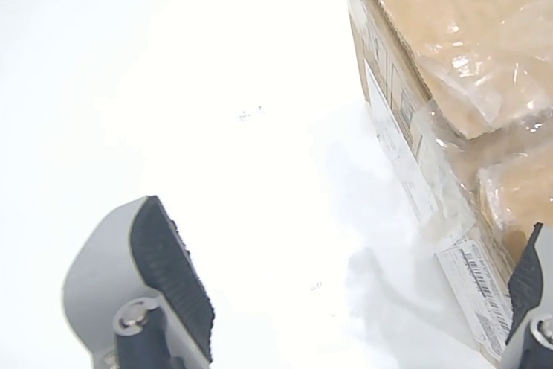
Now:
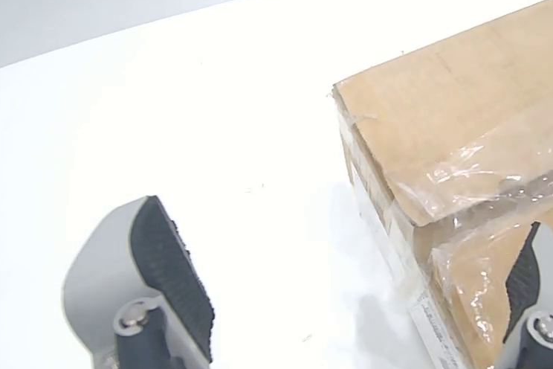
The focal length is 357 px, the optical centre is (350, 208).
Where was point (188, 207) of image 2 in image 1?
[172, 138]
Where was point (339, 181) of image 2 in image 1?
[351, 102]
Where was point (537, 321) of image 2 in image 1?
on the gripper
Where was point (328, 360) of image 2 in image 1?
[341, 313]
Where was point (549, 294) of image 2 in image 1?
on the gripper
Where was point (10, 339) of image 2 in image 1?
out of view
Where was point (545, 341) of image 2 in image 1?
on the gripper
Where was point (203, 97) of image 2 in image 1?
[184, 4]
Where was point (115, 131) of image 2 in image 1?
[85, 51]
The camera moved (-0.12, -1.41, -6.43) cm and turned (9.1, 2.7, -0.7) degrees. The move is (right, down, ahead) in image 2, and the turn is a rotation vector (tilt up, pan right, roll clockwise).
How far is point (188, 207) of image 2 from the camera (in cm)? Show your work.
Same point in image 1: (172, 138)
Lens distortion: small
With the camera's turn undone = (172, 138) rotated by (-9.1, -2.7, 0.7) degrees = (155, 192)
Shift in x = 155 - 188 = -33 px
Pixels from centre = 155 - 350 = -195 px
Depth = (focal length * move right - pixels from centre * move ahead) / shift = (357 * (-0.12) - (-195) * (-6.43)) / (-33) = (-42.84 - 1253.85) / (-33) = -1296.69 / (-33) = 39.3 cm
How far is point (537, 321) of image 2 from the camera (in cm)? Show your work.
Same point in image 1: it moves with the camera, so can't triangulate
Depth by eye ~ 8.5 cm
